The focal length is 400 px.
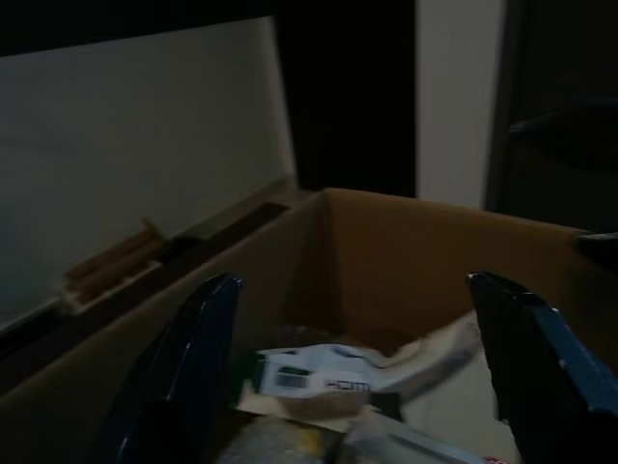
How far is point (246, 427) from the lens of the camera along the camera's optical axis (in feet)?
0.889

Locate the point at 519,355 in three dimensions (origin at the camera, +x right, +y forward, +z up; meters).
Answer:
(0.044, 0.084, -0.026)

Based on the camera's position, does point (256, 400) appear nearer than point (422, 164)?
Yes

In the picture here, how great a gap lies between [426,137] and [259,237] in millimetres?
644

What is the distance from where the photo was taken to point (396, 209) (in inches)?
13.36

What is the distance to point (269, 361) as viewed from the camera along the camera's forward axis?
0.276 m

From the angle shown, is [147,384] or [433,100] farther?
[433,100]

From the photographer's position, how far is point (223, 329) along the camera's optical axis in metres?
0.094

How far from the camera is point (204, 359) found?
81 millimetres

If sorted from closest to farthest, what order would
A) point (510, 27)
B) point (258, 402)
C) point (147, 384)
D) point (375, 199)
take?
point (147, 384) < point (258, 402) < point (375, 199) < point (510, 27)

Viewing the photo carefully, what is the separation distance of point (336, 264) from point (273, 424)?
0.584 ft

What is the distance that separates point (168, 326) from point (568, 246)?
0.270 m

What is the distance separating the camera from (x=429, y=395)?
0.979ft

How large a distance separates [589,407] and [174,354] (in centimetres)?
7.3

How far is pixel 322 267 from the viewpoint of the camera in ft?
1.301

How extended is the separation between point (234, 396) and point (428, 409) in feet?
0.479

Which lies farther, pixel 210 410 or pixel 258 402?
pixel 258 402

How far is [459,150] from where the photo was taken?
2.751 ft

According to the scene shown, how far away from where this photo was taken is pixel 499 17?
0.724m

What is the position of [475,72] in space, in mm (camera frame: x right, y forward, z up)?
(322, 773, 313)

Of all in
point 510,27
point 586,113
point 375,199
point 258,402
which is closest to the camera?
point 586,113

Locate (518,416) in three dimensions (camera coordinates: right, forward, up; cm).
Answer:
(4.4, 8.3, -3.9)

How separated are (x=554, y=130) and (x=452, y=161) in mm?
696
